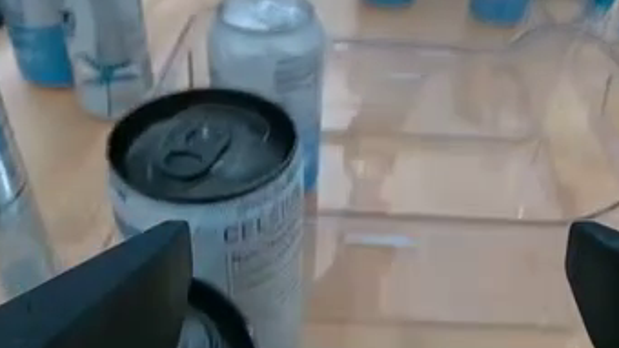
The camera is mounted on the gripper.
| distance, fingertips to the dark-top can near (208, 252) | 66 millimeters. |
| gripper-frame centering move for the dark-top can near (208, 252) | Left by 45 millimeters, down by 25 millimeters. |
